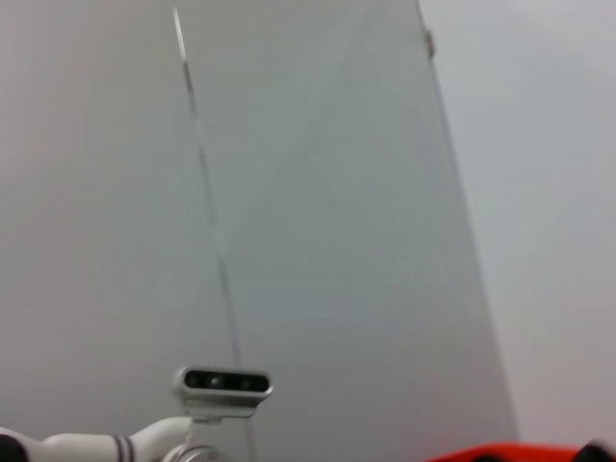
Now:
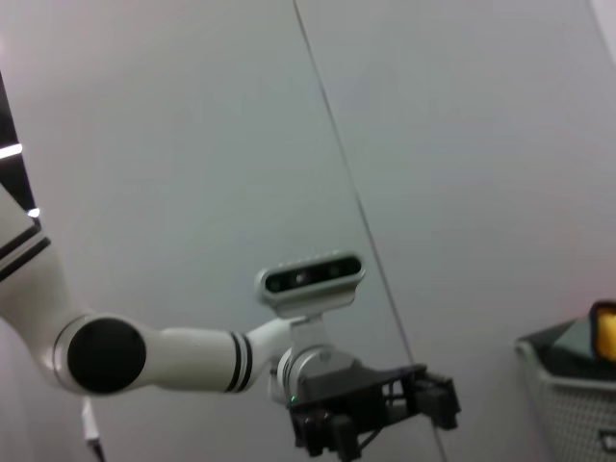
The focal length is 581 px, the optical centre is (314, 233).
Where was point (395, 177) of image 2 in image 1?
[282, 307]
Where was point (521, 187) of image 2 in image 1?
[394, 325]
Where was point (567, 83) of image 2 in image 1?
[440, 235]
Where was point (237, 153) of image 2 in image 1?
[132, 272]
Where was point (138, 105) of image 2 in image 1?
[36, 216]
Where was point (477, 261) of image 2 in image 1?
[350, 393]
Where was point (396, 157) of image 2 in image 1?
[285, 288]
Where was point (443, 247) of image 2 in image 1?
[320, 378]
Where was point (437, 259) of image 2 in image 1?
[313, 389]
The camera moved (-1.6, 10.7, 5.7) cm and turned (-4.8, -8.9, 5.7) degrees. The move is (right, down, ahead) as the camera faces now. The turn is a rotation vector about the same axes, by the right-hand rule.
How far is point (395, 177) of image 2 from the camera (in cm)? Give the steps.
Match in image 1: (282, 307)
Lens distortion: small
Corrected for the turn = (282, 307) rotated by (4.8, 8.9, -5.7) degrees = (377, 256)
Shift in y = 256 − 177 = 79 px
Pixels from centre = 256 − 233 = 23 px
Depth = (focal length × move down − pixels from centre × move ahead) / shift = (581 × 10.7 − 23 × 5.7) / 79 = (6216.7 − 131.1) / 79 = 6085.6 / 79 = 77.0 cm
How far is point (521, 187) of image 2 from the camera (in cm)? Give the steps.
Match in image 1: (394, 325)
Lens distortion: small
Corrected for the turn = (394, 325) rotated by (4.8, 8.9, -5.7) degrees = (494, 265)
Shift in y = 265 − 187 = 78 px
Pixels from centre = 265 − 233 = 32 px
Depth = (focal length × move down − pixels from centre × move ahead) / shift = (581 × 10.7 − 32 × 5.7) / 78 = (6216.7 − 182.4) / 78 = 6034.3 / 78 = 77.4 cm
